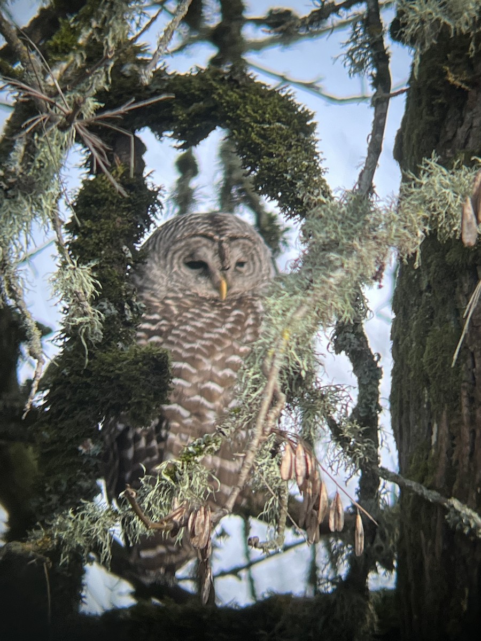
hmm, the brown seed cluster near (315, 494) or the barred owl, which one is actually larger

the barred owl

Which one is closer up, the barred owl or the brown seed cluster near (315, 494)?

the brown seed cluster

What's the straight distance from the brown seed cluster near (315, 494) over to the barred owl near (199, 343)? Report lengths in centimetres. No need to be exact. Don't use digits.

twenty-eight centimetres

